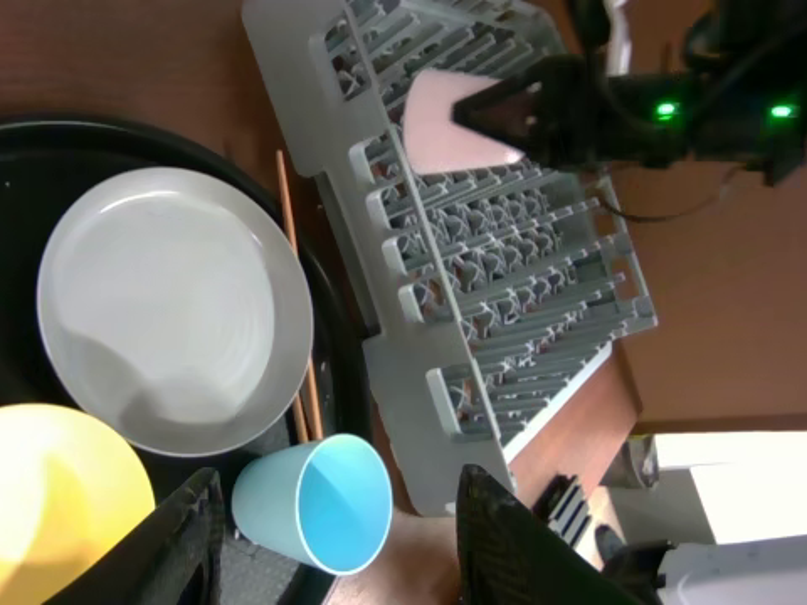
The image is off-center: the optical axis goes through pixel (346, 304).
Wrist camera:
What is the camera-relative position of the blue cup, in centimetres, with the axes x right, y up, z backward?
(-2.2, -13.2, -36.8)
